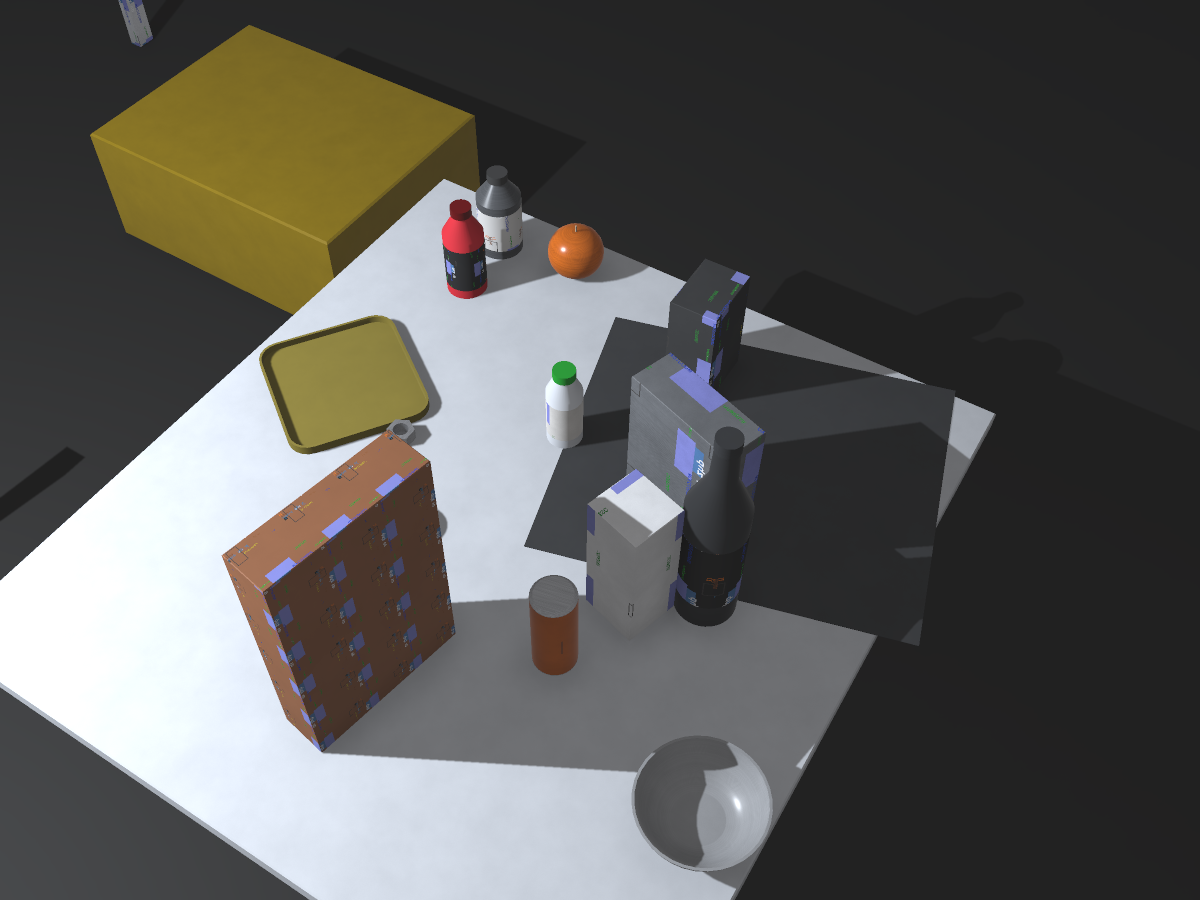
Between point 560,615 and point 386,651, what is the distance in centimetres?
19.4

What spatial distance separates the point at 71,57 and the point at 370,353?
2.026 m

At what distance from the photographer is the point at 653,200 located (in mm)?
2855

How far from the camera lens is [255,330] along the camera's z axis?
256.9 cm

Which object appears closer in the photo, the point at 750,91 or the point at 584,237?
the point at 584,237

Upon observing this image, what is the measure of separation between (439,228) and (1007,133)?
1.781 metres

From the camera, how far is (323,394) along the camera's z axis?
164.3 cm

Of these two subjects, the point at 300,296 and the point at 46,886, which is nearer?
the point at 46,886

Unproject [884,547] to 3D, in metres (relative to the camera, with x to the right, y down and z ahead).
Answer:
(0.350, 0.120, 1.504)

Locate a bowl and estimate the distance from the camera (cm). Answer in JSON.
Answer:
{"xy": [702, 803], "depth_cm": 129.0}

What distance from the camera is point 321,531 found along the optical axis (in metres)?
1.113

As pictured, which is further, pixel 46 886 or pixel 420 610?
pixel 46 886

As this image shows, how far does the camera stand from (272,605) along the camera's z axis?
1.094 m

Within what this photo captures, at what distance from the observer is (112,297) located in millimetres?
2623

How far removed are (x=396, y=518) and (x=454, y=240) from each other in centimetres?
62.1

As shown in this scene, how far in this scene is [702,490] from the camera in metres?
1.275

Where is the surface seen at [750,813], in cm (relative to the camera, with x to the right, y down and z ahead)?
(15.6, 37.7, 126.9)

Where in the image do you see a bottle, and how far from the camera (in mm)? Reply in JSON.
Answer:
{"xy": [464, 252], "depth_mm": 1697}

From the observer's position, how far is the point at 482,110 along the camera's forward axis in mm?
3062
